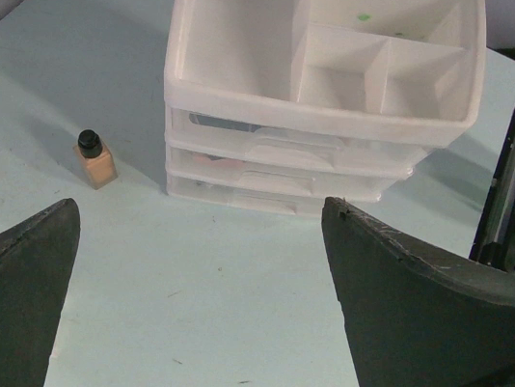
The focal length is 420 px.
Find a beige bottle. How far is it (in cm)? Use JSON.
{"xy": [93, 152], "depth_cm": 43.5}
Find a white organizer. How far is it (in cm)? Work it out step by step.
Location: (329, 49)
Edges: (168, 44), (482, 78)
Apparent span = sqrt((482 - 168)**2 + (78 - 44)**2) = 316 px
True span ~ 23.1 cm
Depth = focal length * true span / apparent span = 420 * 23.1 / 316 = 30.7 cm
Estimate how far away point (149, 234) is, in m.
0.481
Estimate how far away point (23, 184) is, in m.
0.496
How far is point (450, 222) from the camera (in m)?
0.518
